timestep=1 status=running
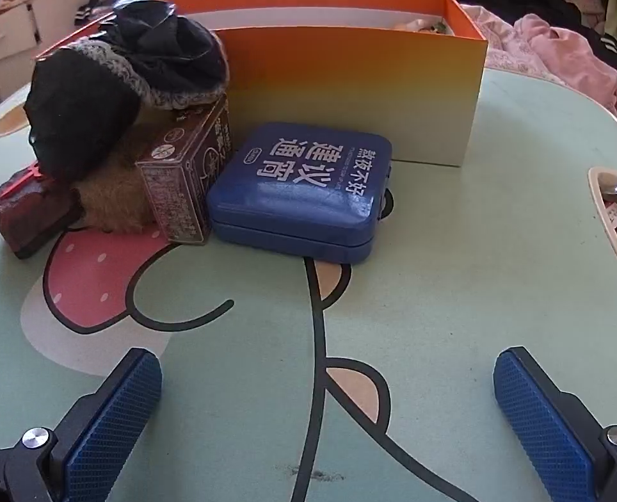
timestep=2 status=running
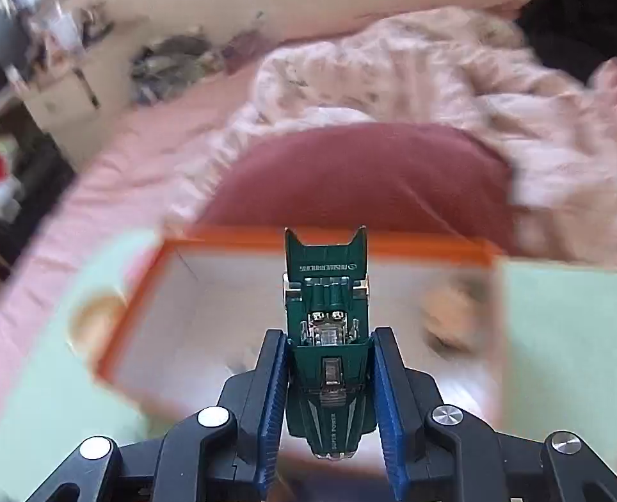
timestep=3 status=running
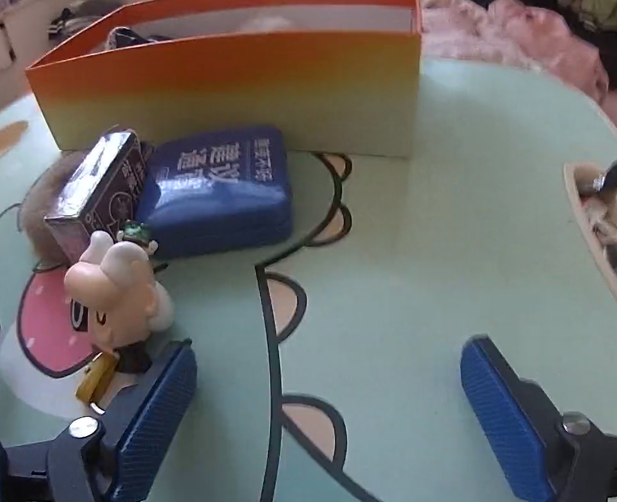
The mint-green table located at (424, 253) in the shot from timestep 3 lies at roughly 0.151 m from the camera.
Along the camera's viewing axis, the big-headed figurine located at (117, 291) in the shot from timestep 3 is 0.109 m out.
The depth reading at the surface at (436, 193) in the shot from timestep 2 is 0.314 m.
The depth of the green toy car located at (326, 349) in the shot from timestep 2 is 0.104 m.
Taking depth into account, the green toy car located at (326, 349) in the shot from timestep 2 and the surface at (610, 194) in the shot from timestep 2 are 0.404 m apart.
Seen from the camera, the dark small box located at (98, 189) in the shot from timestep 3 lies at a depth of 0.133 m.
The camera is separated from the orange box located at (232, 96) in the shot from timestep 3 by 0.177 m.
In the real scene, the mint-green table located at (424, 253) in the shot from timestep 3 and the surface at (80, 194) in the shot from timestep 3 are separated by 0.136 m, point to point.
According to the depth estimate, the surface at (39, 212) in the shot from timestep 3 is 0.147 m from the camera.
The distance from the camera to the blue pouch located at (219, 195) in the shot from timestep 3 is 0.151 m.
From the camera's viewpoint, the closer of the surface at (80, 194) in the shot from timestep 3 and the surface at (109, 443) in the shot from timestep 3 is the surface at (109, 443) in the shot from timestep 3.
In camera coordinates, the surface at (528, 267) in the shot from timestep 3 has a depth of 0.141 m.
